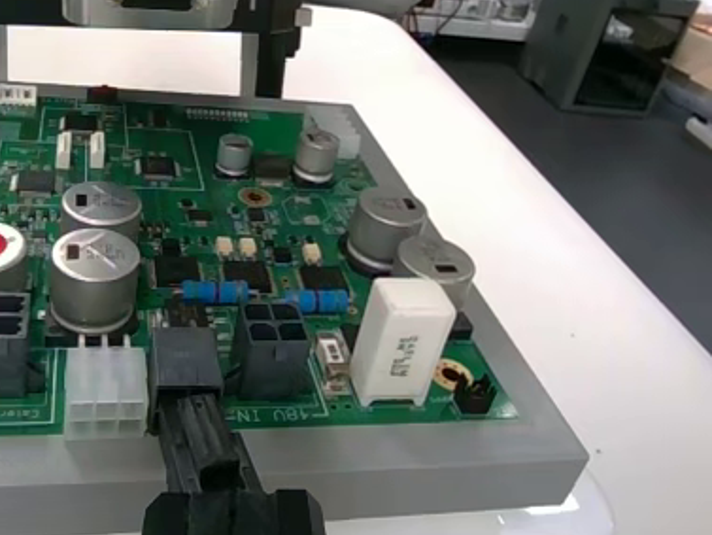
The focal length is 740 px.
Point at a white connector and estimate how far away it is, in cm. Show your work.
Location: (106, 394)
Opposite edges: (102, 342), (107, 435)
Apparent size = √((107 - 102)² + (435 - 342)²) = 93 px
Real size ≈ 1.7 cm
Distance from the camera = focal length · real size / apparent size = 740 · 1.7 / 93 = 13.5 cm
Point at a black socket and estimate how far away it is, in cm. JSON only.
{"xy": [180, 350], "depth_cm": 13.2}
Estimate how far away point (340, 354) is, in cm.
15.3
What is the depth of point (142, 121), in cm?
23.8
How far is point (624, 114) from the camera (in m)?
2.990
